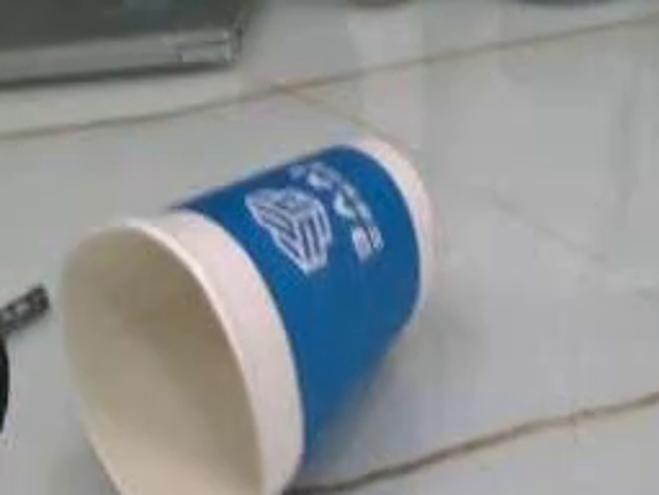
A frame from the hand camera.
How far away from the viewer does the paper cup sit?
~22.0 centimeters.
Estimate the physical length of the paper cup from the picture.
~12.1 centimeters.
